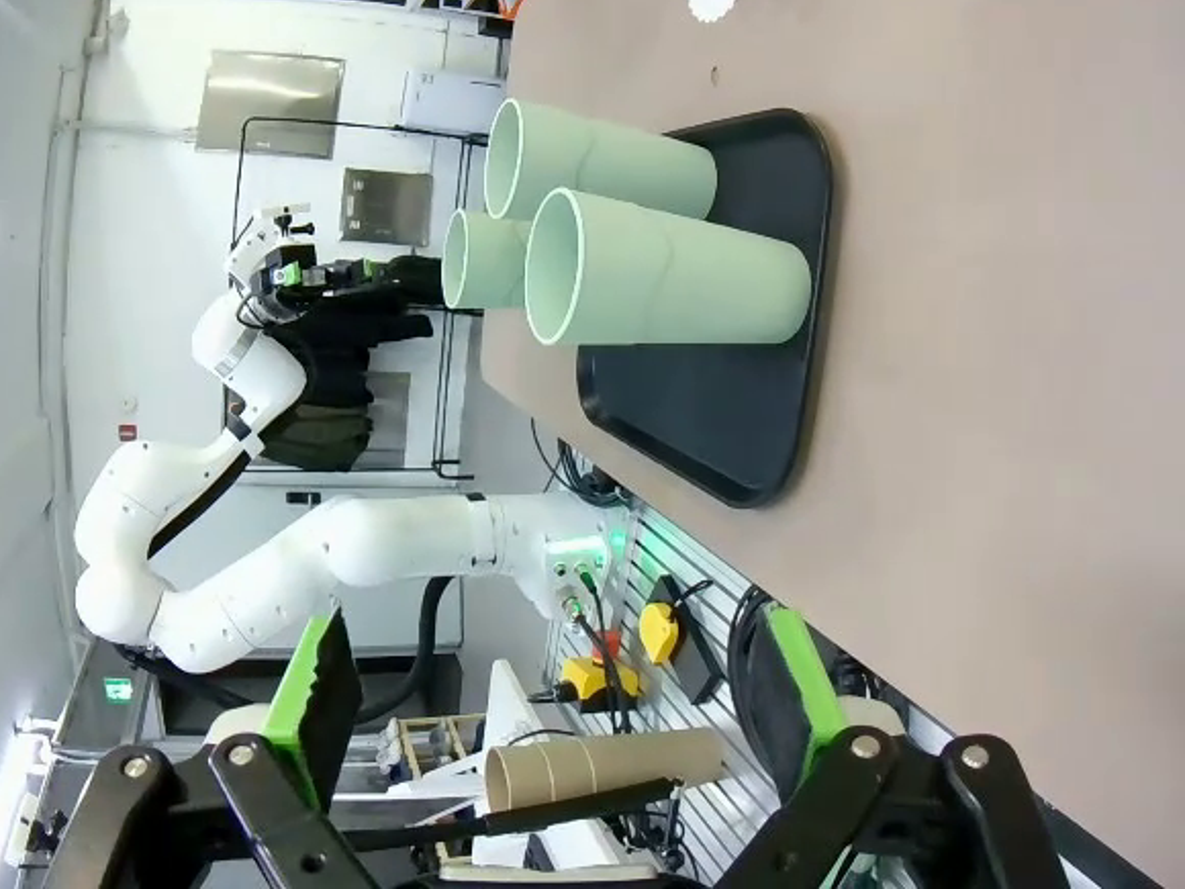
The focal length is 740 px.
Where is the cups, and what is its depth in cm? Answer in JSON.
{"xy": [665, 276], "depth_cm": 38.3}
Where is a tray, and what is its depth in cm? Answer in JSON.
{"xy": [777, 379], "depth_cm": 46.1}
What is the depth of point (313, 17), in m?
3.74
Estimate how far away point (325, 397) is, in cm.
393.4
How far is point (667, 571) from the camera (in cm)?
86.9
